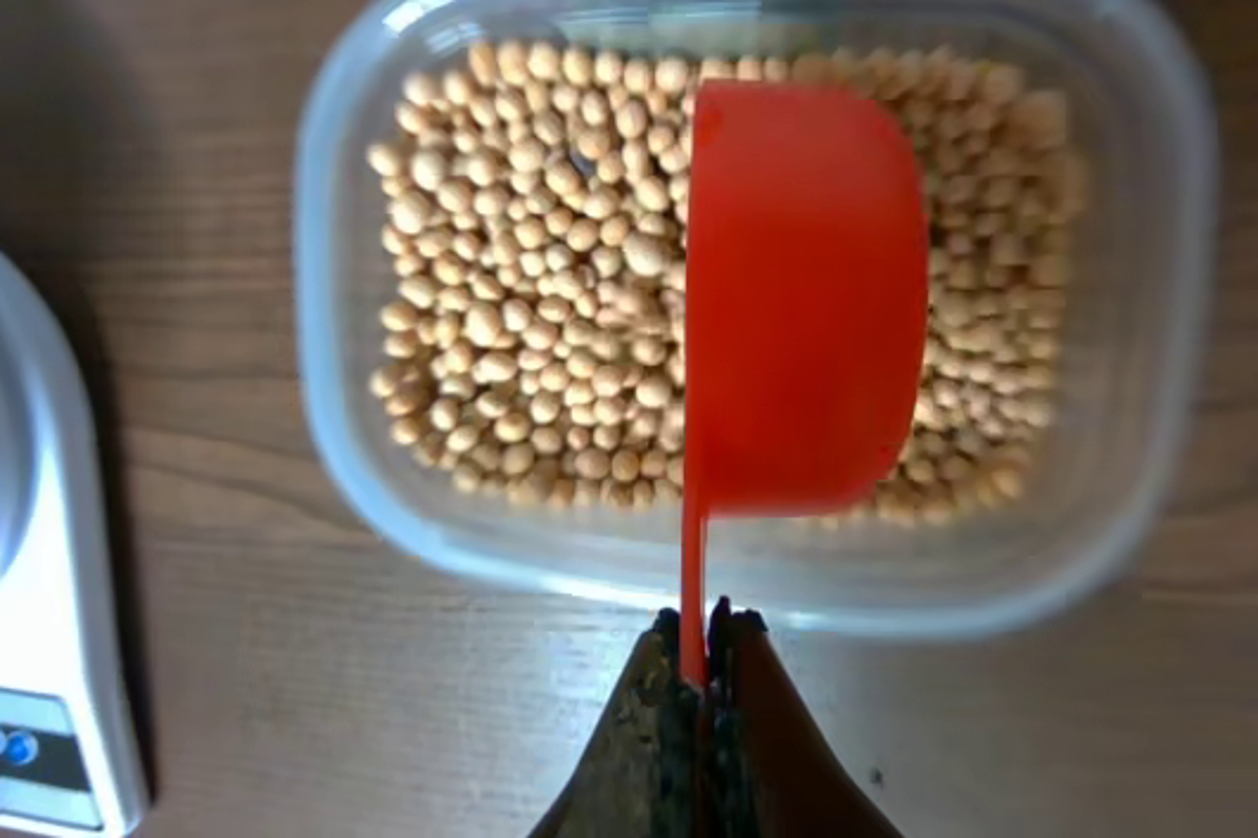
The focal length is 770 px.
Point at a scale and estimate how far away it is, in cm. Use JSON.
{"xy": [34, 767], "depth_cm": 26.6}
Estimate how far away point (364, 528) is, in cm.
24.2
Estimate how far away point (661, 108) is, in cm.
15.0
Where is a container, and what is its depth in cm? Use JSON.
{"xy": [872, 580], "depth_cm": 14.6}
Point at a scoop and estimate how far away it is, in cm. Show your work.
Position in the image: (805, 224)
Edges: (686, 382), (913, 388)
Size in the image = sqrt((913 - 686)^2 + (388 - 382)^2) = 227 px
Real size: about 2.9 cm
Depth = focal length * real size / size in the image = 770 * 2.9 / 227 = 9.8 cm
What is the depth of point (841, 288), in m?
0.093
